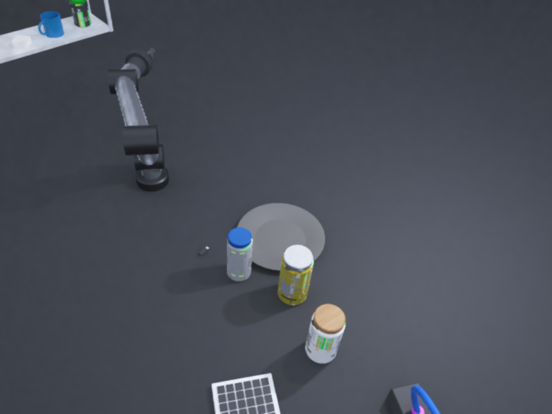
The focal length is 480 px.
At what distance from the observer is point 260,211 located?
1.39 meters

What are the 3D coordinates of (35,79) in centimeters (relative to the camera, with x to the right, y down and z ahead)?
(-90.7, -48.3, 181.2)

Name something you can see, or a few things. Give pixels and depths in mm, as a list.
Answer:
- jar (325,333): 999 mm
- plate (281,232): 1350 mm

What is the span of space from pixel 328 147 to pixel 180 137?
50.3 centimetres

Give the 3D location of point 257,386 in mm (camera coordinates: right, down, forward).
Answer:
(-40, 381, 1023)

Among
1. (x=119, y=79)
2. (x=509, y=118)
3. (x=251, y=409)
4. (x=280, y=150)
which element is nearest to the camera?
(x=251, y=409)

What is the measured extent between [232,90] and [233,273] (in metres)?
0.90

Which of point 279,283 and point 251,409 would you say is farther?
point 279,283

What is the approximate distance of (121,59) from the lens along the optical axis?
195.4cm

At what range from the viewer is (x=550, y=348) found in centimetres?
115.7

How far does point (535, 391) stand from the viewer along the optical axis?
42.37 inches

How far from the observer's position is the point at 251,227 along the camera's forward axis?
4.428 feet

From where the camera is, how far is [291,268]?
42.90 inches

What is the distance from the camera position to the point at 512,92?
6.522ft

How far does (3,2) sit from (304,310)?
6.861 feet

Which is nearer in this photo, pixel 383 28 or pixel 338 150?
pixel 338 150

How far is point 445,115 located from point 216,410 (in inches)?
54.30

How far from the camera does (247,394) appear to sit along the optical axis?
3.310 ft
